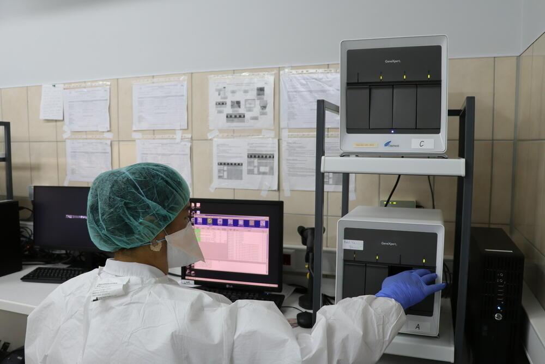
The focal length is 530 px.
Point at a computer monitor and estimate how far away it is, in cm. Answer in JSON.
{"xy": [237, 244], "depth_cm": 202.1}
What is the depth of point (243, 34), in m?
2.224
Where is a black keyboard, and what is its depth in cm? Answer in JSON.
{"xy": [246, 294], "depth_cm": 197.3}
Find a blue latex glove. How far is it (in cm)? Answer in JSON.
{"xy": [410, 286], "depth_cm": 147.1}
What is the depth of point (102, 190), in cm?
141.0
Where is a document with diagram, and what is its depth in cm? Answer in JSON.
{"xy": [246, 163], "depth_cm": 224.6}
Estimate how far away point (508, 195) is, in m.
1.928
